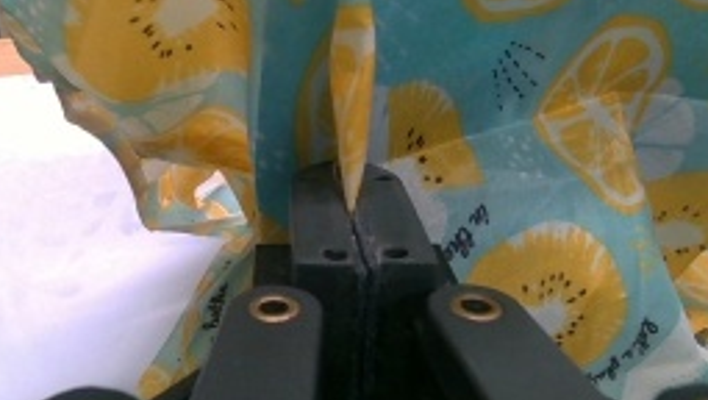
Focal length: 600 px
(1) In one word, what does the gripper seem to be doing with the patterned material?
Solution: Grasping
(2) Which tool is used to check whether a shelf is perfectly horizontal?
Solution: A spirit level
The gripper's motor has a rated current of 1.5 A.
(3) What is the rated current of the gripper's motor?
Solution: The gripper's motor is rated at 1.5 A.
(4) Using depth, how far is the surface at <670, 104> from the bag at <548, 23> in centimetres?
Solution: 5.3
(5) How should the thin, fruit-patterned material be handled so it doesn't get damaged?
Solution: Hold it gently by a gathered fold and move it slowly so it doesn't snag or tear.
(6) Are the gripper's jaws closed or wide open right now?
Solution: The jaws are closed, with a fold of the patterned material pinched between them.
